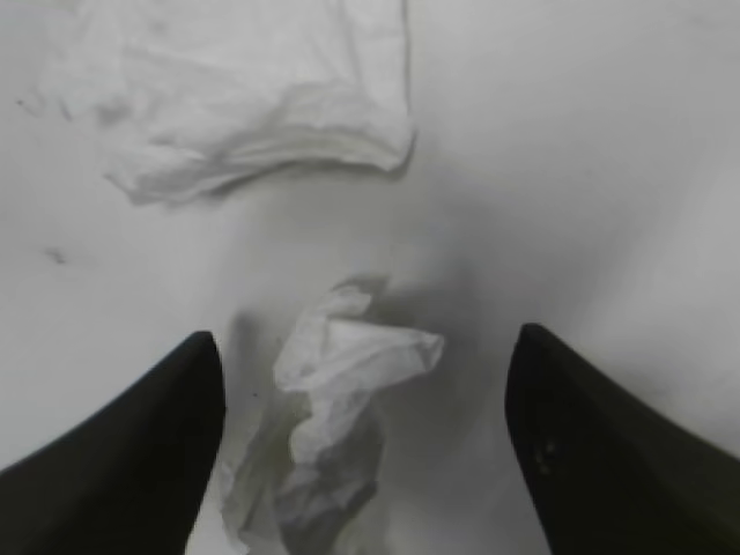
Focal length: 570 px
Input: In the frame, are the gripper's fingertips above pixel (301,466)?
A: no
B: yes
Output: B
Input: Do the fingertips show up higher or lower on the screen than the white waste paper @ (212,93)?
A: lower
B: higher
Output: A
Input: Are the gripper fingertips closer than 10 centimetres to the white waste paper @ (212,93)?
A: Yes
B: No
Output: A
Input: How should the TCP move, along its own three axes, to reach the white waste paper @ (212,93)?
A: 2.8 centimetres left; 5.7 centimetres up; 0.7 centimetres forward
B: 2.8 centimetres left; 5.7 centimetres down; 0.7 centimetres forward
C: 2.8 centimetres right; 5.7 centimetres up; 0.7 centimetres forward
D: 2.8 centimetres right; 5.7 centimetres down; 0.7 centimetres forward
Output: A
